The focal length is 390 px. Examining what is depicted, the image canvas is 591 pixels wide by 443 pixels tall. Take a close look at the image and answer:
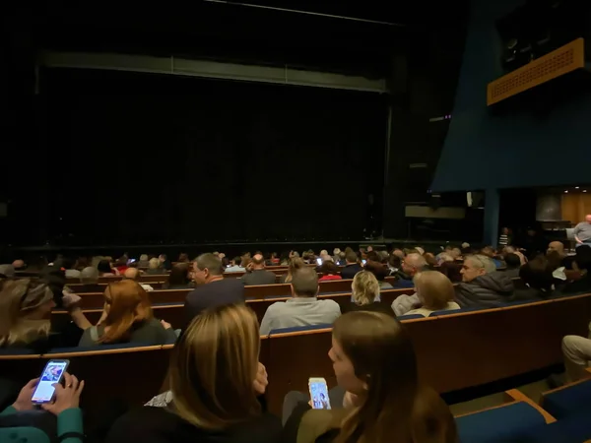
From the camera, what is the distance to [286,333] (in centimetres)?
234

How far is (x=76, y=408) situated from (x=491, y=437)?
1.43 meters

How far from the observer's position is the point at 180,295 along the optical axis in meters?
4.21

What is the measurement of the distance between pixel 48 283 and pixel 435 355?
295 centimetres

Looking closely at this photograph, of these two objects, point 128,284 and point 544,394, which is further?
point 128,284

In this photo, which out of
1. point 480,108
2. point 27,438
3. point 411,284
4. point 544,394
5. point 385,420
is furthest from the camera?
point 480,108

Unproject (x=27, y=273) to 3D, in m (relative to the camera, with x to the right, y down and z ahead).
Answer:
(-3.48, 0.67, 5.01)

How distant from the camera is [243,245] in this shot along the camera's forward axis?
11359 millimetres

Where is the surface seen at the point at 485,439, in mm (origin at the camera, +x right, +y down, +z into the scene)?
(612, 704, 1247)

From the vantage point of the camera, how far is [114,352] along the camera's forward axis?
206 cm

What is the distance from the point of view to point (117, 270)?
6805 millimetres

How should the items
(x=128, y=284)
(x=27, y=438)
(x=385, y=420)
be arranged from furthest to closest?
(x=128, y=284)
(x=27, y=438)
(x=385, y=420)

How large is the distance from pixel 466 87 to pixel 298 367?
10.3 m

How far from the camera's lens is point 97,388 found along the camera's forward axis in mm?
2121

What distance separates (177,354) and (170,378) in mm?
77

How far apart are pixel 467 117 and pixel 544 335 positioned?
837 centimetres

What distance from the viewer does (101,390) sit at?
214cm

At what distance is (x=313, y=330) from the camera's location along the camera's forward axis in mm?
2389

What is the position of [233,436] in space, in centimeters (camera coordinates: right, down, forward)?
(-16, 56, 101)

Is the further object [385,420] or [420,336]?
[420,336]

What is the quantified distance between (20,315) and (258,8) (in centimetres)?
891

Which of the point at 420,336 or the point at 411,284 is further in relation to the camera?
the point at 411,284

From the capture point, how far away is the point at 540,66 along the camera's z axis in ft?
24.9
